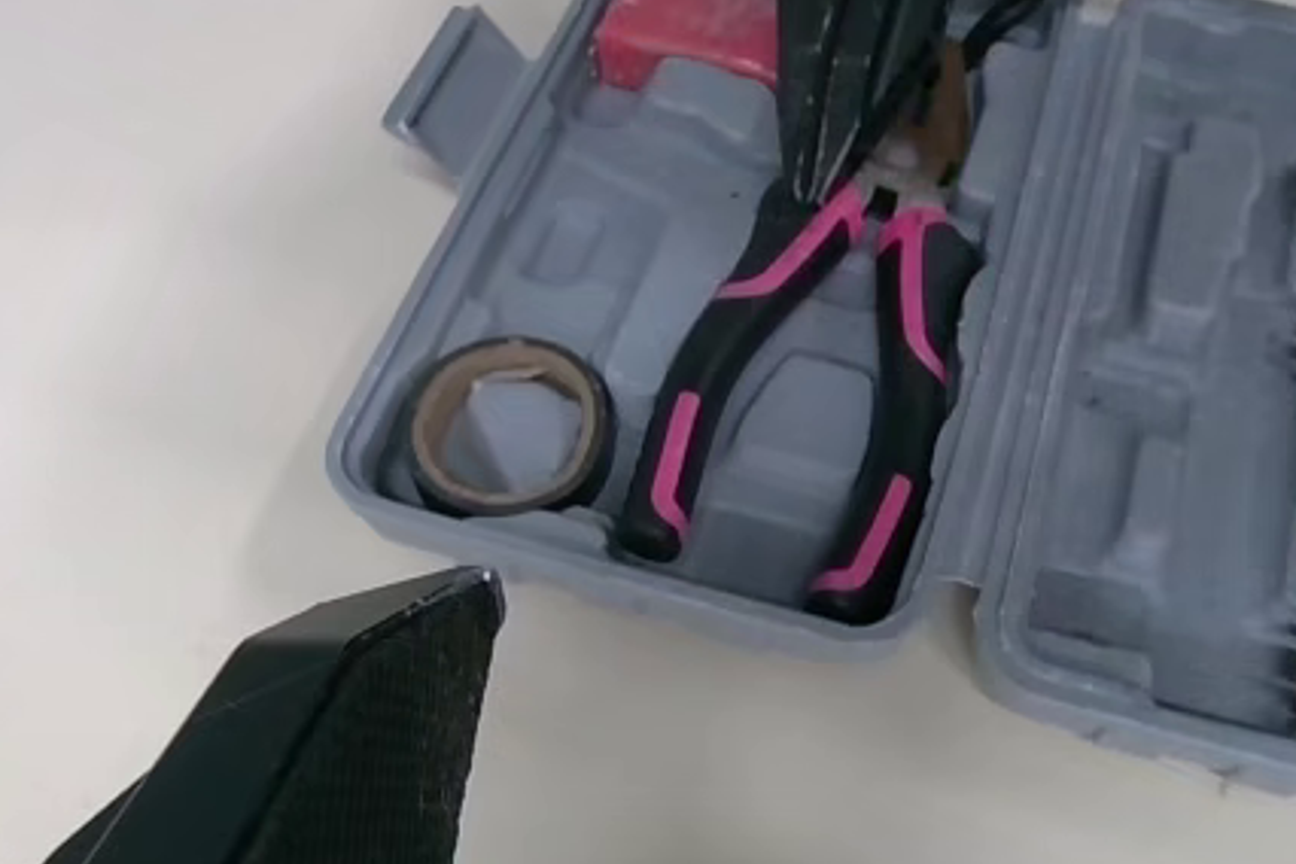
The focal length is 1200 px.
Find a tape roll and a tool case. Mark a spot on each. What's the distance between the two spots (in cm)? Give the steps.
Tape roll: pixel (491, 363), depth ≈ 24.7 cm
Tool case: pixel (1142, 463), depth ≈ 24.7 cm
Difference in the image plane ≈ 13.6 cm
Depth difference = 24.7 - 24.7 = 0.0 cm
Total distance = √(difference in the image plane² + depth difference²) = √(13.6² + 0.0²) = 13.6 cm
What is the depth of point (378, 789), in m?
0.075
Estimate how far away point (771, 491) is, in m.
0.240
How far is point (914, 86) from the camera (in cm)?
26.0
